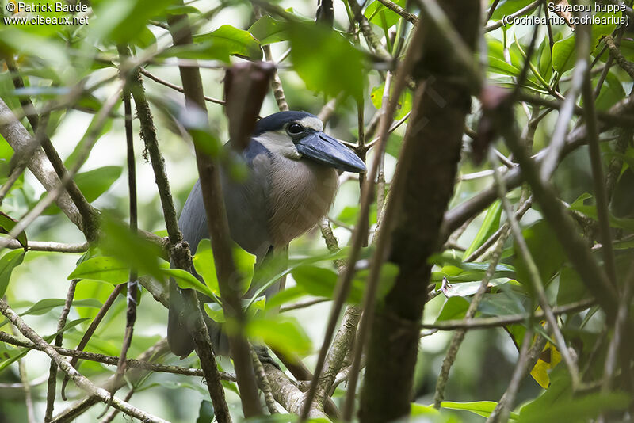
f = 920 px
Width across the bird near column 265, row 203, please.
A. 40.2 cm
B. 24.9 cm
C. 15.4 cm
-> C
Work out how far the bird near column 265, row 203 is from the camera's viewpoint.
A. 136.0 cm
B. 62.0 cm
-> A
